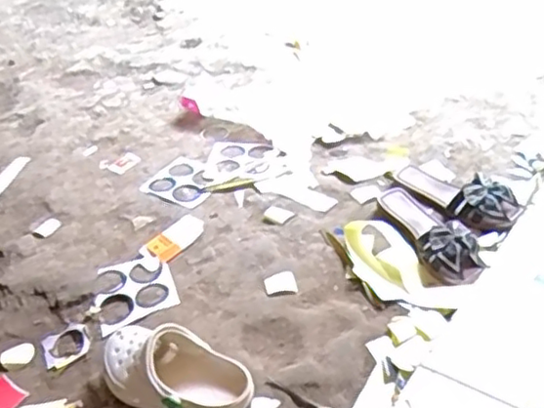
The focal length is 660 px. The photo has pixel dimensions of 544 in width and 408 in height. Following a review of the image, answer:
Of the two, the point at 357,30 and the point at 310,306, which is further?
the point at 357,30

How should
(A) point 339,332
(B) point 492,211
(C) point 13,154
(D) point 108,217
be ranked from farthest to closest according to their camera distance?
(C) point 13,154
(D) point 108,217
(B) point 492,211
(A) point 339,332

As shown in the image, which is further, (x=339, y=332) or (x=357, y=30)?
(x=357, y=30)

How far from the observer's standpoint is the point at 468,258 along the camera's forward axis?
1065mm

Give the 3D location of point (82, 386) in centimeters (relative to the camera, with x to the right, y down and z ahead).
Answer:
(-28.5, 27.4, 100.6)

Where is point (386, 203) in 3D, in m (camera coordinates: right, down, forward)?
(0.208, -0.001, 1.198)

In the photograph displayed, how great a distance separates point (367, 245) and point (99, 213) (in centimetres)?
52.1

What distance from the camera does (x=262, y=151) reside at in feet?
4.578

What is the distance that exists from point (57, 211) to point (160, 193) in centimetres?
19.8

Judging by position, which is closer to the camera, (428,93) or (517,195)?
(517,195)

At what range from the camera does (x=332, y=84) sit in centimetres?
156.1

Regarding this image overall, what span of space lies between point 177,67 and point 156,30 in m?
0.283

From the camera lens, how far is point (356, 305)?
40.42 inches

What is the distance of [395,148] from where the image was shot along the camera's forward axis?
4.464 feet

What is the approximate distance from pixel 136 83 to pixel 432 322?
1.038 m

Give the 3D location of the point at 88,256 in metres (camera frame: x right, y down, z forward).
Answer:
(-0.327, 0.093, 1.190)

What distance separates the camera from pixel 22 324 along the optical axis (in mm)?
1109

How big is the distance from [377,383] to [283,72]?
95.3 cm

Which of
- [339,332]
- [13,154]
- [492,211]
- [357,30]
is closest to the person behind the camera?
[339,332]

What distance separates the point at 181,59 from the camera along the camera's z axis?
1760mm

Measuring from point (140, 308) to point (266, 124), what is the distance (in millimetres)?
571

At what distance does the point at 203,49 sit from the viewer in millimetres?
1793

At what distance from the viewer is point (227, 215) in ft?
4.057
